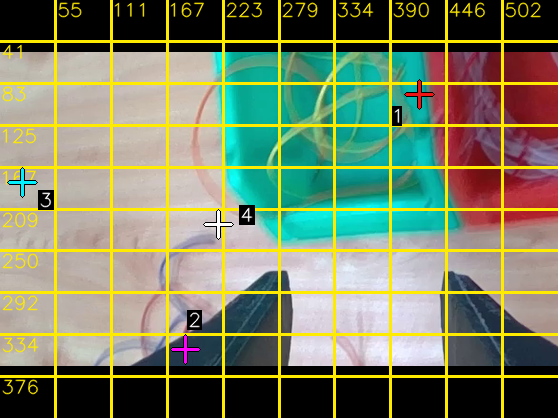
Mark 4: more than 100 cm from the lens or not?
no
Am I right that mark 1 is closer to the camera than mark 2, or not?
no
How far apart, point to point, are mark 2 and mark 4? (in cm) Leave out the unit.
35.7
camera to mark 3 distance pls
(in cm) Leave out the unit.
54.9
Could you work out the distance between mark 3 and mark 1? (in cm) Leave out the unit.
38.0
